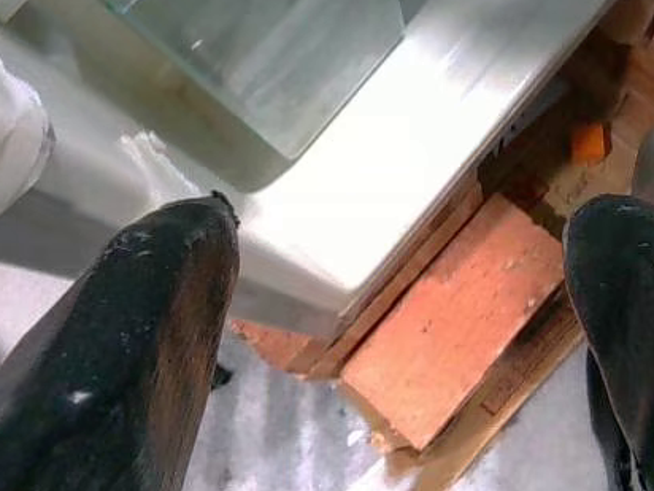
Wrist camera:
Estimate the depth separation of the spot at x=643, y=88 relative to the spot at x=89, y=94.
~11.4in
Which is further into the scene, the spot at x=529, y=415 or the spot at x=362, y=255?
the spot at x=529, y=415
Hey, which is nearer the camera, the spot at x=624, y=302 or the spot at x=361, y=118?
the spot at x=624, y=302
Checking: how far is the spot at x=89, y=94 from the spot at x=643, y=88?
~18.2in
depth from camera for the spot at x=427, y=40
~15.3in
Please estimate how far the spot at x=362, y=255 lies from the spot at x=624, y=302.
~11.6in
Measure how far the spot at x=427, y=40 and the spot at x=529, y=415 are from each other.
~14.5in
